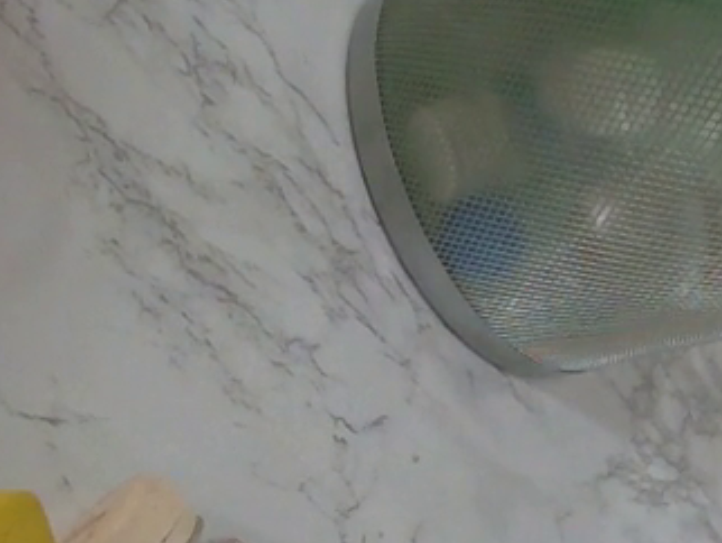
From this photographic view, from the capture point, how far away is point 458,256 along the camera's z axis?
343 millimetres

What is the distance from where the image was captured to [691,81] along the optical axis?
262mm

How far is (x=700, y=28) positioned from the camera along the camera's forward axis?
0.256 meters

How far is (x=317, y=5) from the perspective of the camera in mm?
373

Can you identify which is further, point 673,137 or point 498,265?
point 498,265

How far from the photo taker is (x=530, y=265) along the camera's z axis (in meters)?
0.330

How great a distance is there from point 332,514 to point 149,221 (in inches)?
4.40

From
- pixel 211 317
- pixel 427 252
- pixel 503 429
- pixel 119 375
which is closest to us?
pixel 119 375

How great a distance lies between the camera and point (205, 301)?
0.929 ft

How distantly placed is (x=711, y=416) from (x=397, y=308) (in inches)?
12.08

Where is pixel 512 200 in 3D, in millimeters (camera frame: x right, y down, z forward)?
(56, -26, 317)

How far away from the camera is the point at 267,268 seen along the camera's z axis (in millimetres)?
308

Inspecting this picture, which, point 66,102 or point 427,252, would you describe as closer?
point 66,102

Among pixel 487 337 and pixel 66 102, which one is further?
pixel 487 337

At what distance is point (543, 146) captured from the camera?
30.1 centimetres

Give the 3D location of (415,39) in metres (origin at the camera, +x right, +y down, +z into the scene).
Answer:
(0.022, -0.091, 0.344)

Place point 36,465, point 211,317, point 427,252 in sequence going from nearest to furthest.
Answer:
point 36,465 → point 211,317 → point 427,252

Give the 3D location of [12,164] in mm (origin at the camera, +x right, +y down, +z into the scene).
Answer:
(-93, -29, 251)

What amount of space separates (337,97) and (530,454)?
177mm

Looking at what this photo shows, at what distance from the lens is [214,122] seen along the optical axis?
1.016ft

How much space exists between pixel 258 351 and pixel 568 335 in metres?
0.134

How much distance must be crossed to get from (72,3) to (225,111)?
0.193ft

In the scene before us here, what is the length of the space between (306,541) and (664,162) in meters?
0.168
